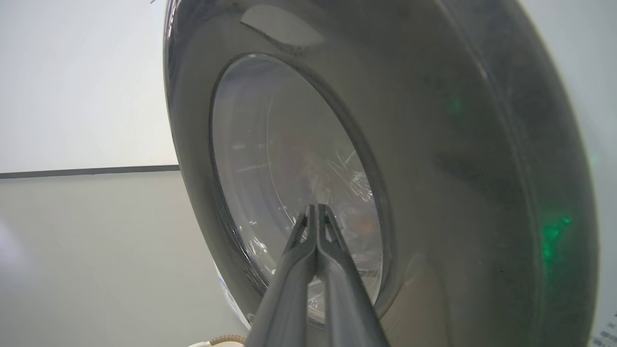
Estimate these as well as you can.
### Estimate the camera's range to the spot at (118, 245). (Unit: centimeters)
88.9 cm.

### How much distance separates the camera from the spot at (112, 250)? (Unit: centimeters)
86.0 cm.

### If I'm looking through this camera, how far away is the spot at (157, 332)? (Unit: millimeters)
582 mm.

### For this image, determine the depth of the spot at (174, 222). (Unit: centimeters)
102.6 cm.

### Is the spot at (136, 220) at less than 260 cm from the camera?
Yes.

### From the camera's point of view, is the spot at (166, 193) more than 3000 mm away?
No.

